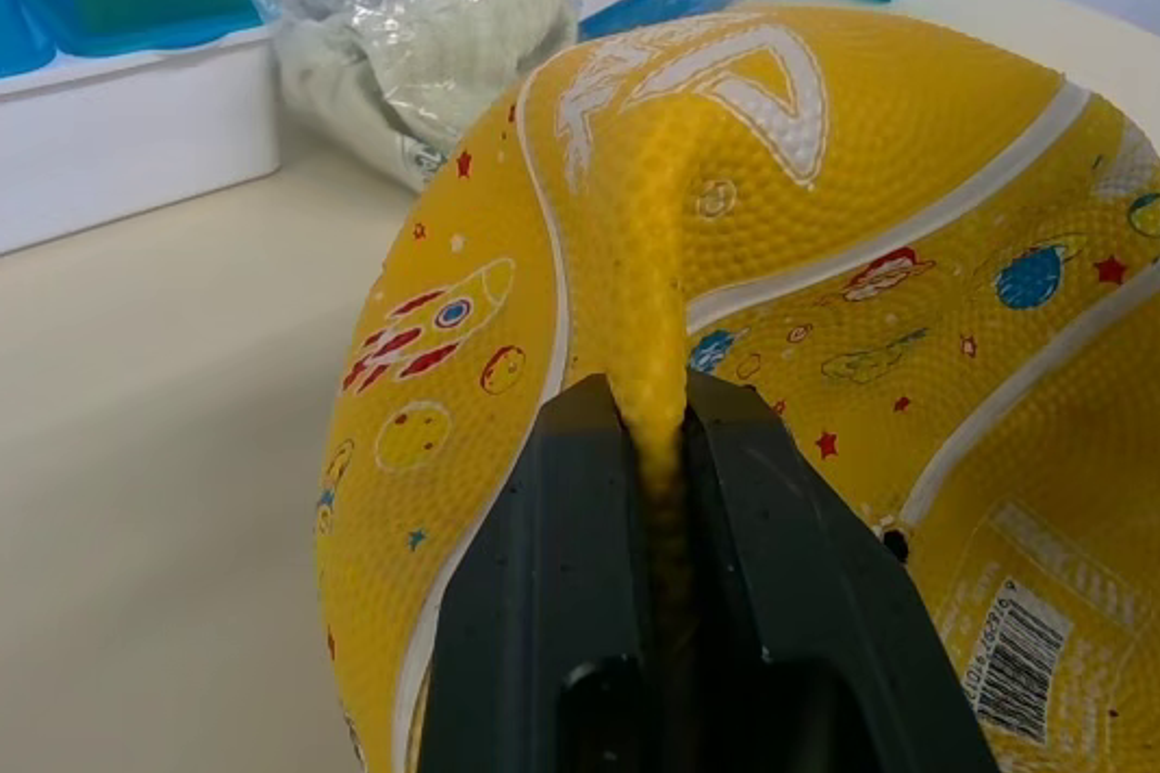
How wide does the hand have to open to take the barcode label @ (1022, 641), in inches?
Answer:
0.5 inches.
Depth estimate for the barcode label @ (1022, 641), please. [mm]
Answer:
142 millimetres.
